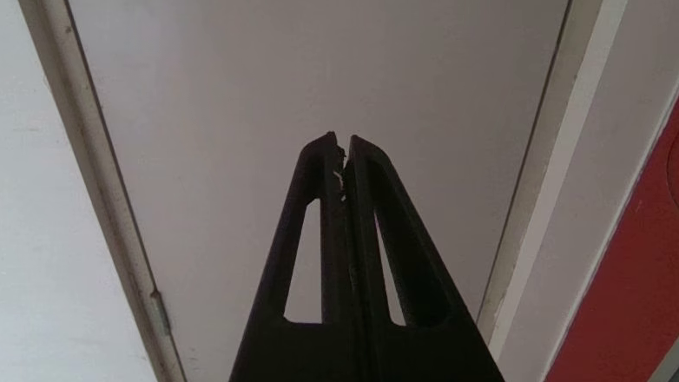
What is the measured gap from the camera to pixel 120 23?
557mm

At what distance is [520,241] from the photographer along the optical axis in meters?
0.821

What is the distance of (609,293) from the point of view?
77.6 centimetres

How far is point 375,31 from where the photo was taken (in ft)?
1.940

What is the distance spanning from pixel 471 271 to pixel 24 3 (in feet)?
2.223

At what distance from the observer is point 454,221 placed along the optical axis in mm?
790

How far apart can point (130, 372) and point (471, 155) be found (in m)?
0.666

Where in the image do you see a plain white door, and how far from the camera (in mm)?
(309, 34), 585 mm

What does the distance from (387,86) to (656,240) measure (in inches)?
13.94

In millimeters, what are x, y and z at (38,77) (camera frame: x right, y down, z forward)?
(-312, -118, 557)

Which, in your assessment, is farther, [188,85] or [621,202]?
[621,202]

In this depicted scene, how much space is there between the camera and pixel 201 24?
567 millimetres

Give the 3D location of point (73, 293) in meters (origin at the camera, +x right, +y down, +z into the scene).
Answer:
(-0.386, 0.147, 0.790)

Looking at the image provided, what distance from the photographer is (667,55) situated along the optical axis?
59.7cm

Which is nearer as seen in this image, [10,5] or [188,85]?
[10,5]

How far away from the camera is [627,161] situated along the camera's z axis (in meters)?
0.688

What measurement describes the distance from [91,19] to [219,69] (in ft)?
0.454

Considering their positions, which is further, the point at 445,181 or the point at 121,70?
the point at 445,181
